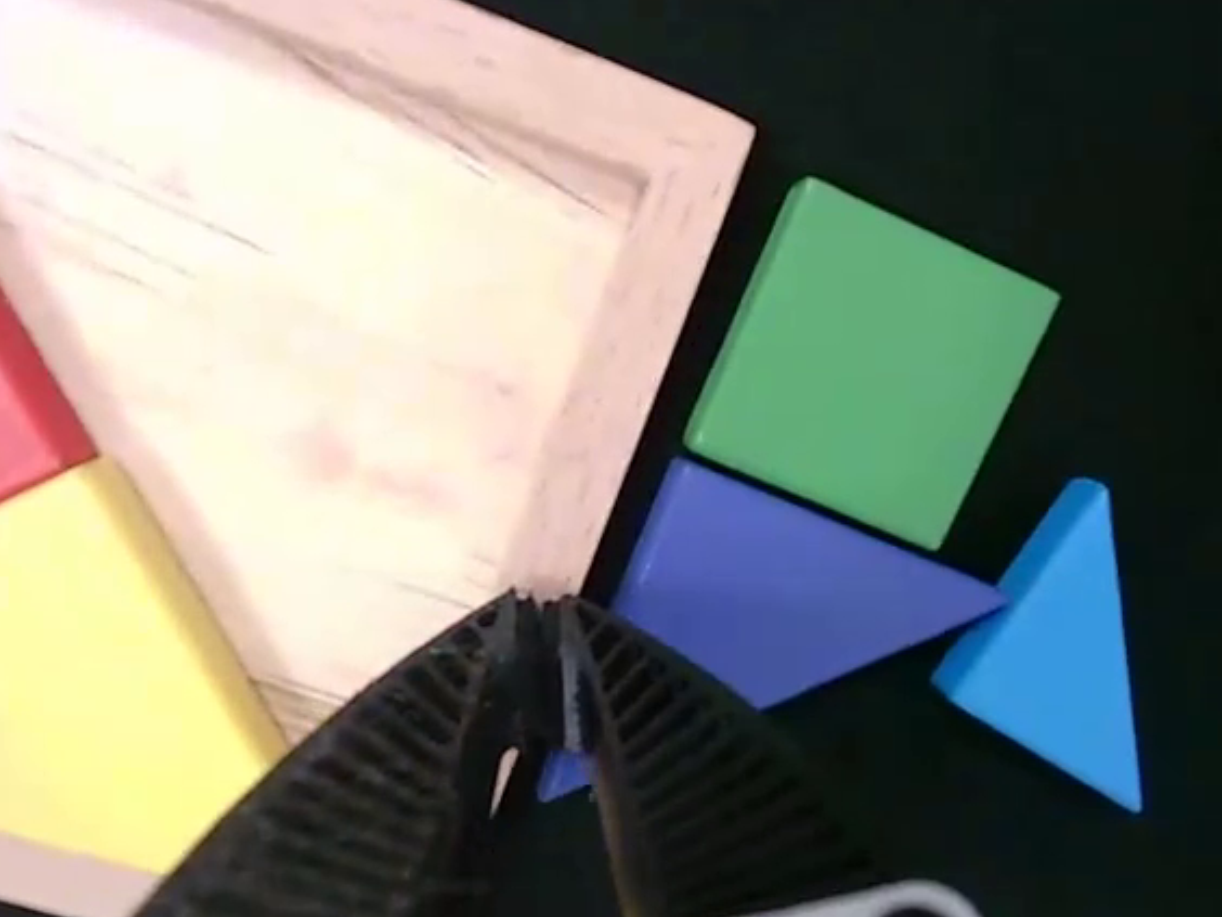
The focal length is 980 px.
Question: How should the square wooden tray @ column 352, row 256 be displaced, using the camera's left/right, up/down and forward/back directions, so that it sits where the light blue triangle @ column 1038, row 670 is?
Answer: 8.8 cm to the right; 5.2 cm down; 1.1 cm forward.

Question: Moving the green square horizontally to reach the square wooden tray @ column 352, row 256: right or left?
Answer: Left.

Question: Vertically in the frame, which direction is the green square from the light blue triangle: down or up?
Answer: Up.

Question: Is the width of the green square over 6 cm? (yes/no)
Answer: No.

